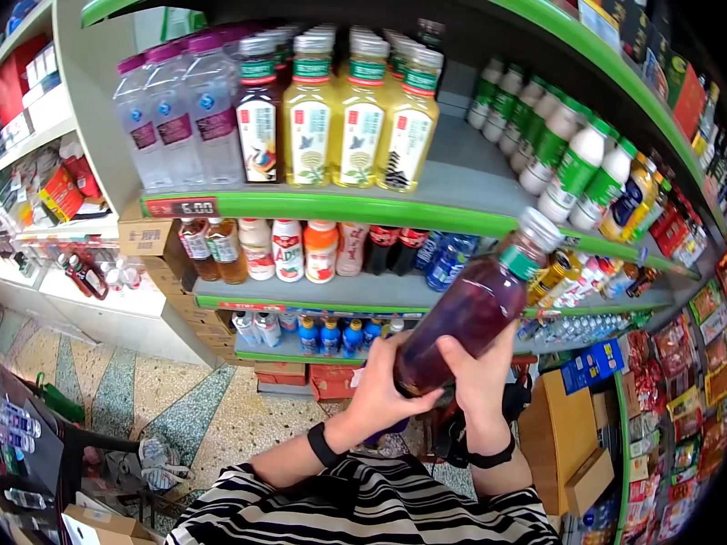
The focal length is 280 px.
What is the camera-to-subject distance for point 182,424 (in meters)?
1.02

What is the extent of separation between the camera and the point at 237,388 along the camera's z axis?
1229mm

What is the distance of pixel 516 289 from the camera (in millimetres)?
228

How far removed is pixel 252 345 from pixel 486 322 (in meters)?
0.78

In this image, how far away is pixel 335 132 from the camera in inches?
11.98

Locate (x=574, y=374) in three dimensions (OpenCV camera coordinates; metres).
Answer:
(1.106, 0.520, 1.065)

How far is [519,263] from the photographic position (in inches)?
8.39

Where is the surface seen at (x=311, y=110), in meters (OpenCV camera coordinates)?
(-0.055, -0.181, 0.272)

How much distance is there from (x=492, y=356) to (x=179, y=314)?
1030 millimetres

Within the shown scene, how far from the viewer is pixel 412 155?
0.33 meters

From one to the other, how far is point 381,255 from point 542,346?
0.91 m

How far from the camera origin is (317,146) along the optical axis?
31.2 centimetres

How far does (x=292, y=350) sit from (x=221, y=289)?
13.98 inches

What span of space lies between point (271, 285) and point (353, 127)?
0.42m

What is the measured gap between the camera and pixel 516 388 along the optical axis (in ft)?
2.75

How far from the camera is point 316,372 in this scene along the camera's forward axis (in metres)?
1.10

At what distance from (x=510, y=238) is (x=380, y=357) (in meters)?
0.20

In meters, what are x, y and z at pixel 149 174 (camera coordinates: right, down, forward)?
(-0.305, -0.143, 0.297)
